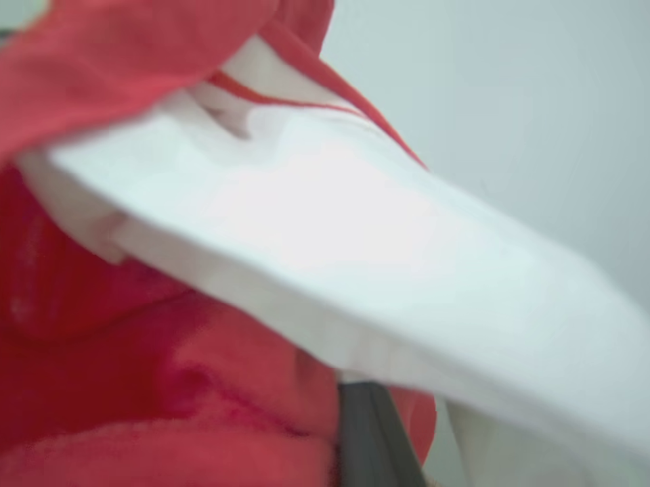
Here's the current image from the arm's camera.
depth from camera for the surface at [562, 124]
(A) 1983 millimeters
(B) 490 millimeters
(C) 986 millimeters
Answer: B
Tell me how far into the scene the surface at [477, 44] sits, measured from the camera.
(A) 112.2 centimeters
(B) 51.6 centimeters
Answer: B
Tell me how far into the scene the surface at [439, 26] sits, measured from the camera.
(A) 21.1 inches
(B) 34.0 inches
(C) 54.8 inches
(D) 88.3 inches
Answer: A
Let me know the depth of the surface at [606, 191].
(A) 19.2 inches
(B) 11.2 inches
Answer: A
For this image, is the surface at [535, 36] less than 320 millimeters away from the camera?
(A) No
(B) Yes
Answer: A
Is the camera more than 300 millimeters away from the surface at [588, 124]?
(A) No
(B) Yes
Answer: B
